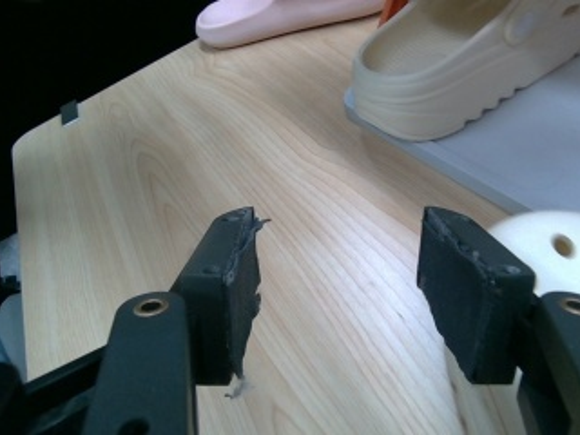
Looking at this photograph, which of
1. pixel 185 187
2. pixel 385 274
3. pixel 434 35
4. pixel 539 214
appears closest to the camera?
pixel 539 214

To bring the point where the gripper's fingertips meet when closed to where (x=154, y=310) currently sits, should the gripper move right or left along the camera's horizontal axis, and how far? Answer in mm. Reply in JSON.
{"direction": "left", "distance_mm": 37}

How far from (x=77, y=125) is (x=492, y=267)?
0.488 metres

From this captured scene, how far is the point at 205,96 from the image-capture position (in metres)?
0.414

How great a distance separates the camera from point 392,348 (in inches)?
7.85

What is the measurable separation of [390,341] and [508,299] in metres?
0.142

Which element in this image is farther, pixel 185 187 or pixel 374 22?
pixel 374 22

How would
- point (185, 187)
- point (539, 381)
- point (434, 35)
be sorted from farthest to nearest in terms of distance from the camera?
1. point (185, 187)
2. point (434, 35)
3. point (539, 381)

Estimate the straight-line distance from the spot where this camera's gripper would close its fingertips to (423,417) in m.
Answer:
0.116

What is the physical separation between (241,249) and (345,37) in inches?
15.24

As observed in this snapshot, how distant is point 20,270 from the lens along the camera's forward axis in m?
0.326

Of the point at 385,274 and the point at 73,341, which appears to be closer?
the point at 385,274

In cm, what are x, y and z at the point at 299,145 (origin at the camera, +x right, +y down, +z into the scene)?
(0.8, -5.8, 32.1)

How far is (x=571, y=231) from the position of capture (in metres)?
0.142

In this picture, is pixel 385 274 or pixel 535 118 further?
pixel 535 118

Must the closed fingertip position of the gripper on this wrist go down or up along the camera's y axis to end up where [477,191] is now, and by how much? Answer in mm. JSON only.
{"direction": "up", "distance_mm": 23}

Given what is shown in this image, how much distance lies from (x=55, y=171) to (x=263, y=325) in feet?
1.000

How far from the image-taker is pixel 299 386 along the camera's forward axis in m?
0.201

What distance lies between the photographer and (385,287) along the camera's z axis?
0.727 feet

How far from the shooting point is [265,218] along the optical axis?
0.282m

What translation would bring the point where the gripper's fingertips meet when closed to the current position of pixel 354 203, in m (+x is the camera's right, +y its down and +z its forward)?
(0.030, -0.016, 0.154)

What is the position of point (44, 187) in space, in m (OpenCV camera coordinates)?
(-0.240, -0.029, 0.394)

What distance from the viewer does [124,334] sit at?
63 millimetres

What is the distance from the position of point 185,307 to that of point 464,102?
0.240m

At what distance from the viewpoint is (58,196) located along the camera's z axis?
0.376 meters

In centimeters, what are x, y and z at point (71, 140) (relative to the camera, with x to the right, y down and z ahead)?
(-23.7, -8.4, 43.7)

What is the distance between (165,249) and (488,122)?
9.64 inches
